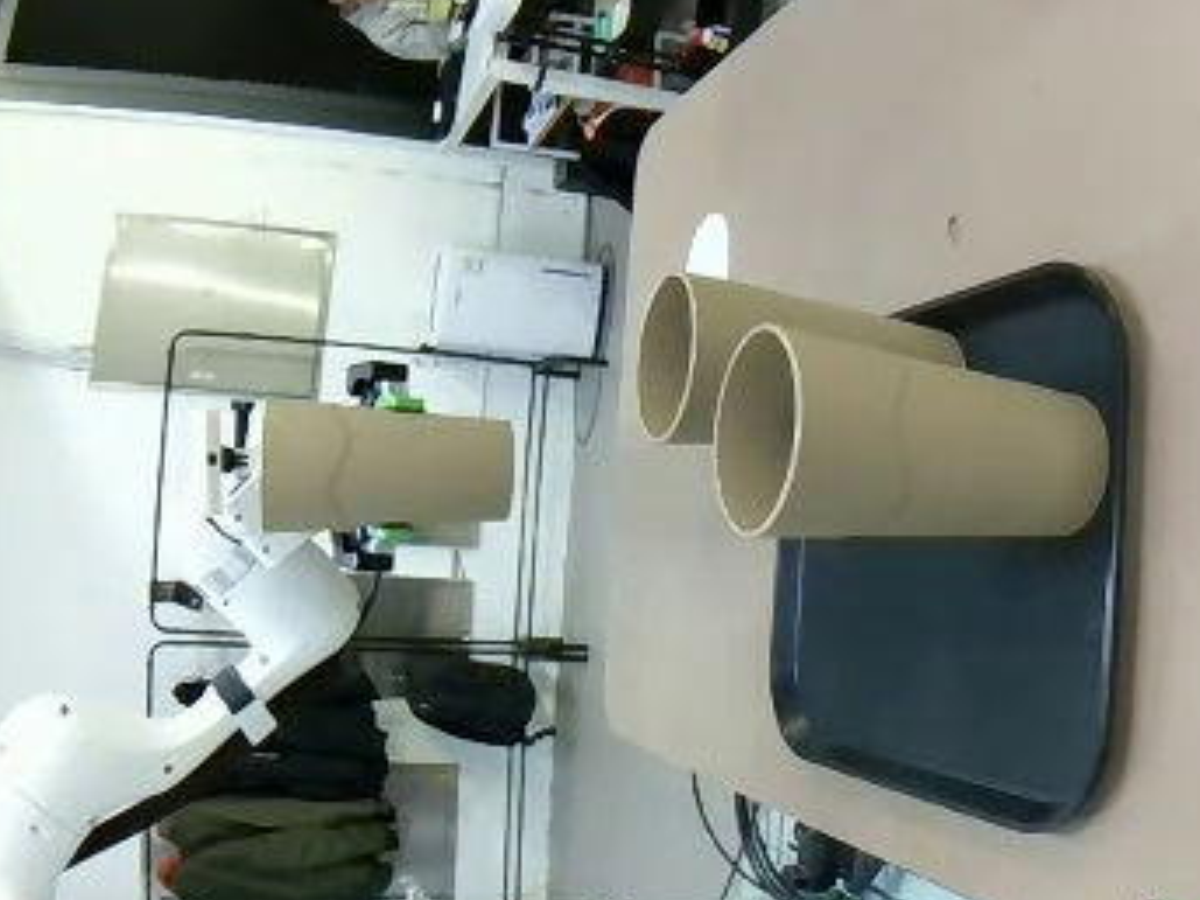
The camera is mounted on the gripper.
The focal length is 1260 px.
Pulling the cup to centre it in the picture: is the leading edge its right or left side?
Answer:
left
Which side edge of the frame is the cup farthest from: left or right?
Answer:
left
